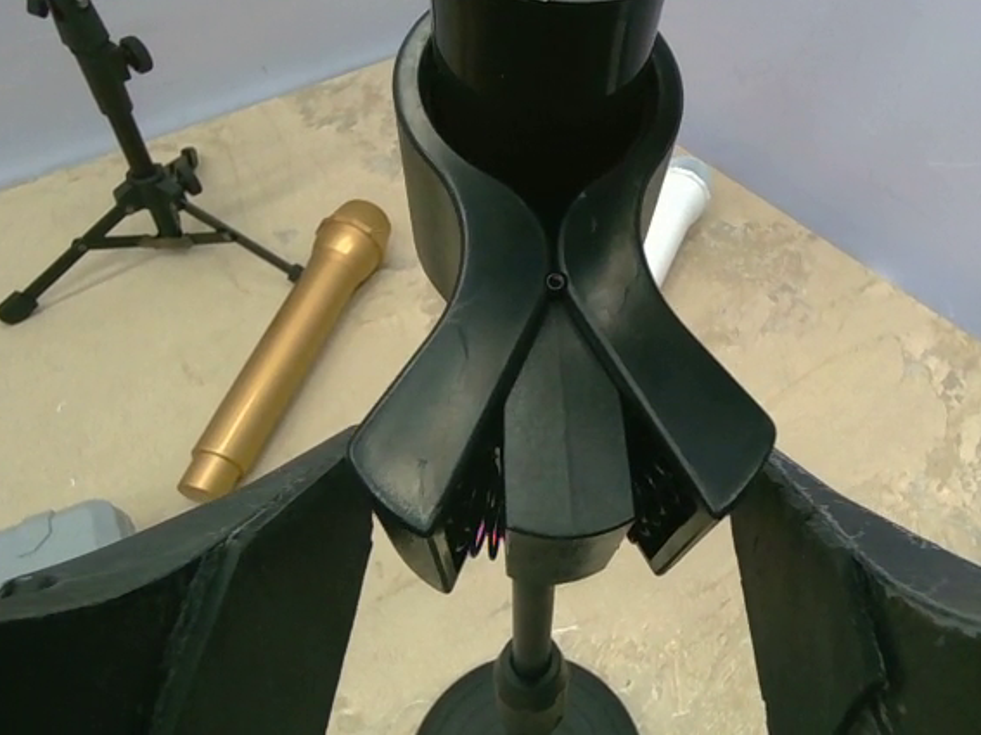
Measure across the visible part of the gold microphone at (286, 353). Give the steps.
Actual size ≈ 3.4 cm
Edge pixels: (261, 339), (310, 367)
Apparent size = √((310 − 261)² + (367 − 339)²) = 56 px
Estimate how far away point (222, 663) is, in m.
0.083
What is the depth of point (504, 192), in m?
0.107
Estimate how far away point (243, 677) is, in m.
0.087
